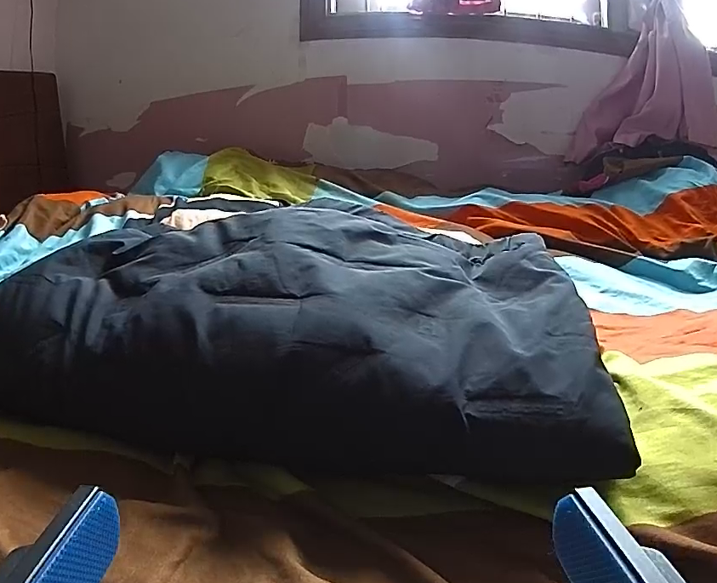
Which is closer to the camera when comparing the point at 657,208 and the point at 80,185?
the point at 657,208

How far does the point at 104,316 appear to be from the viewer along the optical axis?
36.1 centimetres

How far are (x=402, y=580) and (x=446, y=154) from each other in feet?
4.178

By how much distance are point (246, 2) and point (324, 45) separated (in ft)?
0.920

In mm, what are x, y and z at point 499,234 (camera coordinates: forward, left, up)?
(944, -261, 108)

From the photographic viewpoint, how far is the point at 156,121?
4.885 feet

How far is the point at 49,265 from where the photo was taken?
16.26 inches

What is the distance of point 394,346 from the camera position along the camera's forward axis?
307 millimetres

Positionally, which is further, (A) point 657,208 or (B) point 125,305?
(A) point 657,208

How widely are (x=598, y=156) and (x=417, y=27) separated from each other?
0.585 meters

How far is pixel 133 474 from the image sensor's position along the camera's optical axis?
0.303 m

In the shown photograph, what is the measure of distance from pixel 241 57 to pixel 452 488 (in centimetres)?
141.3

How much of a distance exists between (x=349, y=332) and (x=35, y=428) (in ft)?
0.869

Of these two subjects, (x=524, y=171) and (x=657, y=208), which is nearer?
(x=657, y=208)

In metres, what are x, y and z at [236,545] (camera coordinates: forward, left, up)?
(0.248, 0.064, -0.134)

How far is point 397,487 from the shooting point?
30.7 cm

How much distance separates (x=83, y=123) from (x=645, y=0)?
178.7cm

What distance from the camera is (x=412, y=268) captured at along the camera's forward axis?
1.314 ft

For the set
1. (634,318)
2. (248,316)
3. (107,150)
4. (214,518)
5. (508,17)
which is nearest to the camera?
(214,518)

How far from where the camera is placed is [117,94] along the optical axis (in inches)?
58.43

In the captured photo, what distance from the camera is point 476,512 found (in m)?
0.286

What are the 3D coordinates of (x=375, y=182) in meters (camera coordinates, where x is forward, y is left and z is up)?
(1.243, -0.042, 0.262)

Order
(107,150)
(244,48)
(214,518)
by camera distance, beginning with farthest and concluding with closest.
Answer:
(107,150), (244,48), (214,518)
